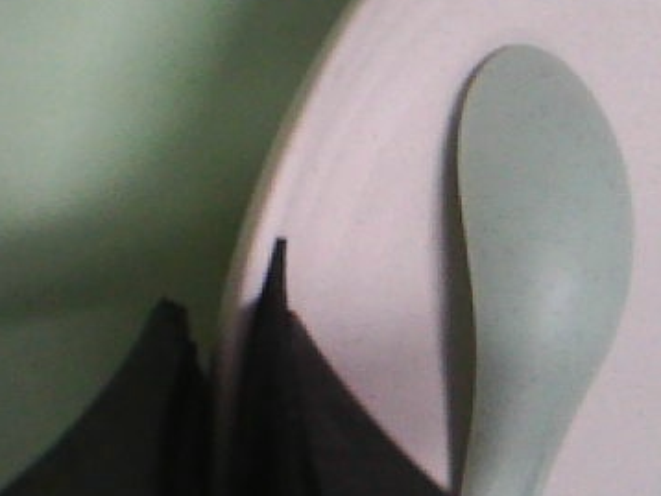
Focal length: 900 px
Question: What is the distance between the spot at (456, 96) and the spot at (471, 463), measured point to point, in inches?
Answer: 2.8

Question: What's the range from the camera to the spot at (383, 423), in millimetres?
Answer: 167

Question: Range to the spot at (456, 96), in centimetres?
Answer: 16.9

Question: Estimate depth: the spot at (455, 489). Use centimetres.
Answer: 18.1

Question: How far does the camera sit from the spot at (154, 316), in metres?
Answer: 0.118

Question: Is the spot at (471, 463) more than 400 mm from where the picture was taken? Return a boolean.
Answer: false

